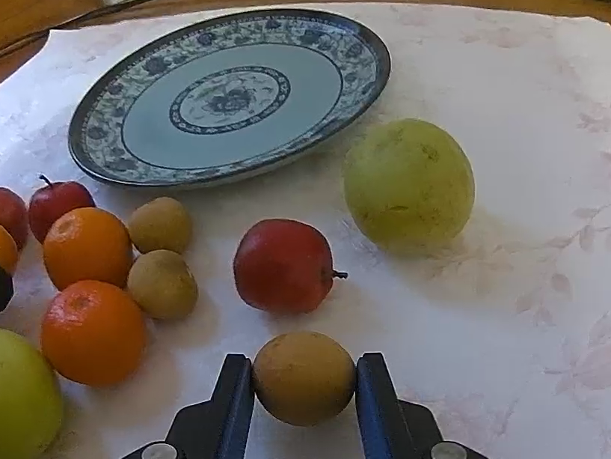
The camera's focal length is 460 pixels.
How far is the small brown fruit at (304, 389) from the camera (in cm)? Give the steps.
True span ≈ 2.5 cm
Opposite edges: (304, 332), (304, 426)
Span in pixels = 426 - 332 = 94 px
Depth = focal length · true span / span in pixels = 460 · 2.5 / 94 = 12.2 cm
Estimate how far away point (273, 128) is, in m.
0.22
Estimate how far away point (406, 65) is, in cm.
25.0
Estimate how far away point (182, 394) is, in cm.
14.0
